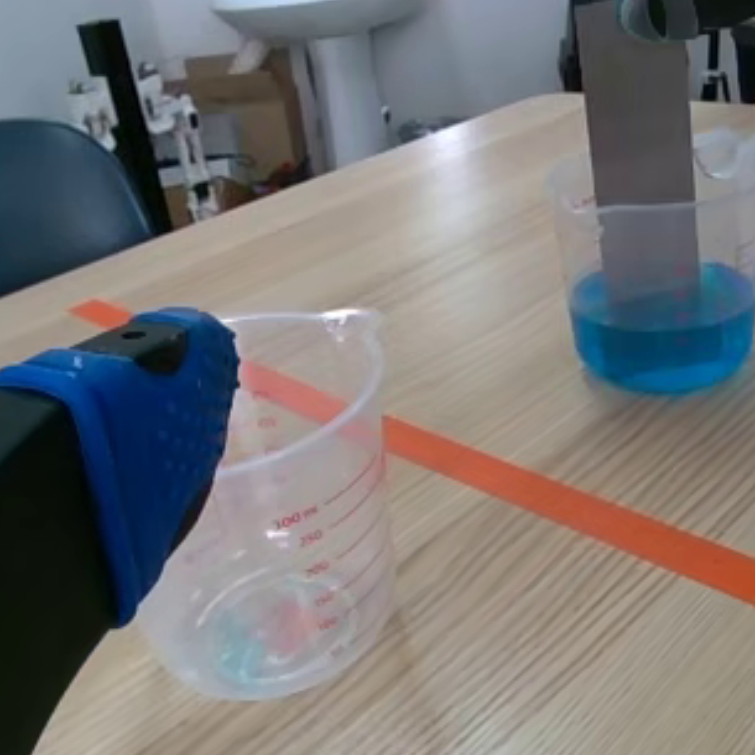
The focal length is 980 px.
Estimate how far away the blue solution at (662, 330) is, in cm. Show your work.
Actual span ≈ 7.3 cm
Edge pixels: (574, 338), (754, 322)
Apparent span = √((754 - 574)² + (338 - 322)²) = 181 px
Depth = focal length × actual span / apparent span = 980 × 7.3 / 181 = 39.5 cm
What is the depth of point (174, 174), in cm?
229.9
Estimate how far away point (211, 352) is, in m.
0.12
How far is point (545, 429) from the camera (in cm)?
39.1
